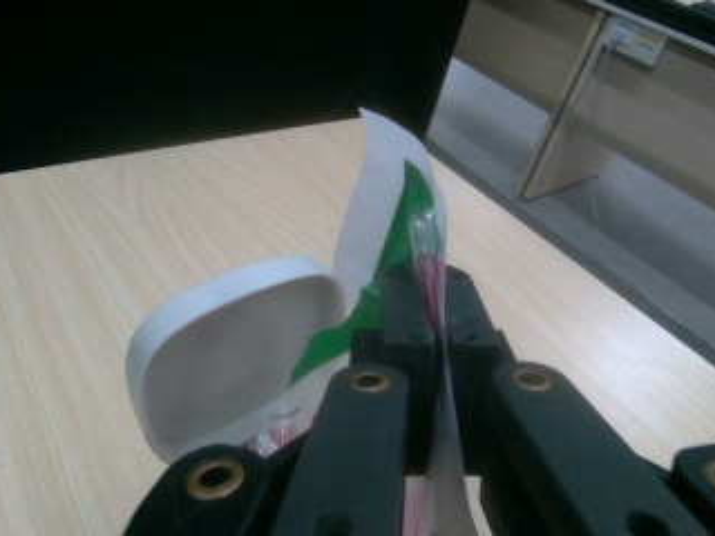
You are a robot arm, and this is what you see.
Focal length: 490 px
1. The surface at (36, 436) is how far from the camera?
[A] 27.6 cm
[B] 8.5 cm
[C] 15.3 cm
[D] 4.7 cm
A
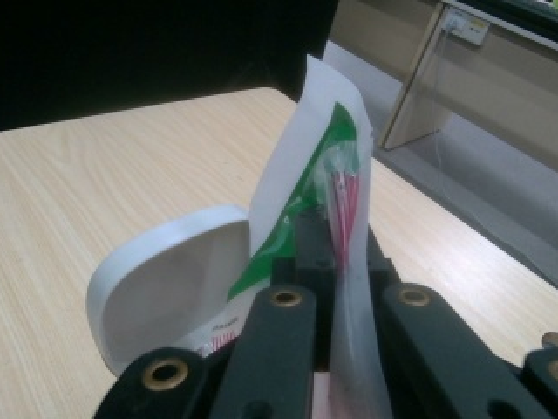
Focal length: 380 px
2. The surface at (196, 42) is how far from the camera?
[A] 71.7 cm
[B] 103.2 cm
B
